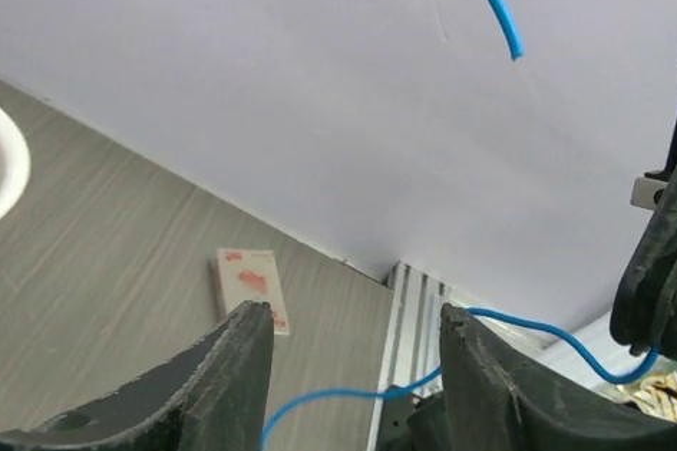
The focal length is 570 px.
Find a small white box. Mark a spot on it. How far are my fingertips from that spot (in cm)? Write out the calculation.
Where the fingertips would meet: at (354, 315), depth: about 14.9 cm
Small white box: at (245, 272), depth: about 63.0 cm
Forward = object depth - fingertip depth = 63.0 - 14.9 = 48.1 cm
Right of the fingertips: about -13.2 cm
Down from the fingertips: about 1.1 cm
Distance = sqrt(forward^2 + right^2 + down^2) = sqrt(48.1^2 + (-13.2)^2 + 1.1^2) = 49.9 cm
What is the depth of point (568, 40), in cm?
58.1
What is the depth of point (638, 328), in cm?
9.8
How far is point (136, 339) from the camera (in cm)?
54.4
